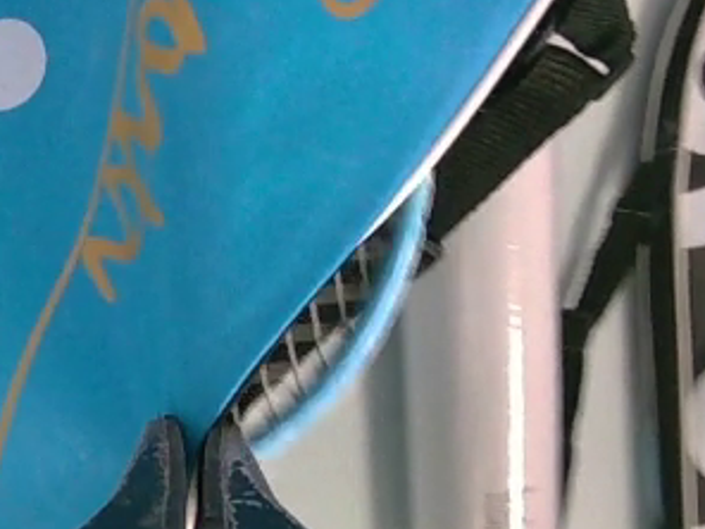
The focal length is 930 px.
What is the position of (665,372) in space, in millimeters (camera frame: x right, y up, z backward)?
(163, -58, -516)

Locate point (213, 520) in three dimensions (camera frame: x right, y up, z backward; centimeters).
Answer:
(-1.5, -2.8, -10.1)

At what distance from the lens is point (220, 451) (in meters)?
0.125

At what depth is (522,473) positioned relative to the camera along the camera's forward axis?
397 mm

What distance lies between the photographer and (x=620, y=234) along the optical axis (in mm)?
489

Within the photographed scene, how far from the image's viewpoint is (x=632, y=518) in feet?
1.807

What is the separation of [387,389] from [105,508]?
0.327 metres

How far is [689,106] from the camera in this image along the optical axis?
0.481 meters

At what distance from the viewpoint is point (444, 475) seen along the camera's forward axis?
15.82 inches

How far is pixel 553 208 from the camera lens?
39.2cm

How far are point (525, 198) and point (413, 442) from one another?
0.386 ft

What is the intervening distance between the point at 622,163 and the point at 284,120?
388mm

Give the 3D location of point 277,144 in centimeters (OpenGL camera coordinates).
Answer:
(-1.2, 1.8, -14.5)

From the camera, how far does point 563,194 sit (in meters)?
0.480

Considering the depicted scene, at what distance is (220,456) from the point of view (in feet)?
0.407

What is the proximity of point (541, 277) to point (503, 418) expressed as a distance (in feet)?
0.194
